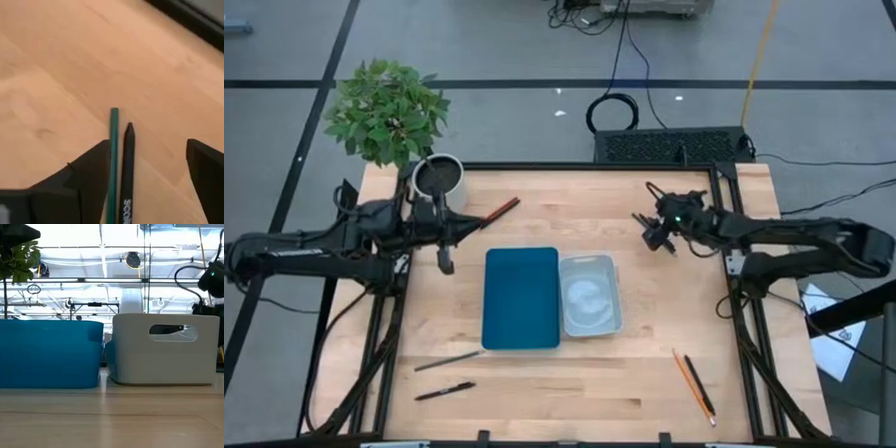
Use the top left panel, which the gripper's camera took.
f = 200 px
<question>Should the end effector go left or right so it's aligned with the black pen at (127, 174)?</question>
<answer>left</answer>
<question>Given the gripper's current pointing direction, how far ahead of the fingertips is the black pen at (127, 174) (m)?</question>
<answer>0.034</answer>
